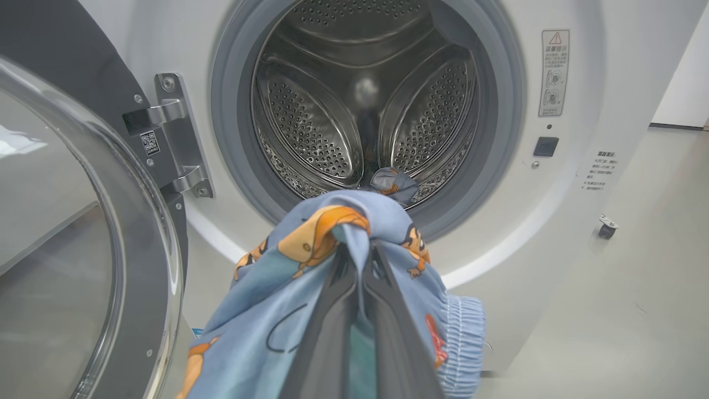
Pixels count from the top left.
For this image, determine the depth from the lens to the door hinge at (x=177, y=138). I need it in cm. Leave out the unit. 29.9
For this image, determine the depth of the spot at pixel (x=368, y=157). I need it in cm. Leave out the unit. 67.5
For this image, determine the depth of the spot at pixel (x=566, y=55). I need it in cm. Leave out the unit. 24.7
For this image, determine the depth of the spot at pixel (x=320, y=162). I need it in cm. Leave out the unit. 70.2
